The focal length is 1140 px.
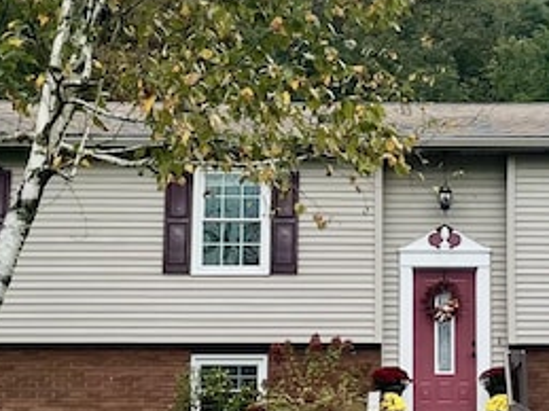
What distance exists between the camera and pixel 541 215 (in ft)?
44.9

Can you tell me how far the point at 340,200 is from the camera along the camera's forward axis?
13.9 m

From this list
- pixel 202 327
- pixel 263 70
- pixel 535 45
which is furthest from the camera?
pixel 535 45

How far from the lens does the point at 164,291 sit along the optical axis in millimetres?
13823

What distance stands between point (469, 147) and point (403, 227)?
4.23 feet

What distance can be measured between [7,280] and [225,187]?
827cm

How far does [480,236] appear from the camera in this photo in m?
14.0

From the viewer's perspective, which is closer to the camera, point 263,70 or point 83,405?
point 263,70

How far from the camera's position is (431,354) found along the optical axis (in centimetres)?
1371

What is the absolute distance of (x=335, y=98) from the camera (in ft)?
20.5

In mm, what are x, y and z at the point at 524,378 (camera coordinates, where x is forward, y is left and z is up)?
(13145, -2928, -2026)

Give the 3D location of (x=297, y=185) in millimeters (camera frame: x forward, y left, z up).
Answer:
(14021, -290, 246)

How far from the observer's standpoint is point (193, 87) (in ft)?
18.7

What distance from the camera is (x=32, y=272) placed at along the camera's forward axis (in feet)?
45.8

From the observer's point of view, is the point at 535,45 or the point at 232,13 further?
the point at 535,45

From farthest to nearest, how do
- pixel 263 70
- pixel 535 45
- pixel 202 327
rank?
pixel 535 45 > pixel 202 327 > pixel 263 70

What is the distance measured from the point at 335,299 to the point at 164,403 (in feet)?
7.79

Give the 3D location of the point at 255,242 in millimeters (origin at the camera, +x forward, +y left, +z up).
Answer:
(13872, 225, -450)

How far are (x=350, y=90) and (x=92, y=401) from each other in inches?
330

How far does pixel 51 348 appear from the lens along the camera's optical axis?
45.5 feet

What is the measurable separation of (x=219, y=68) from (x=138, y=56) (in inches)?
37.5

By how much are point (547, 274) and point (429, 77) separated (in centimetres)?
745

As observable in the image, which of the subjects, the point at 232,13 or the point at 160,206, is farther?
the point at 160,206
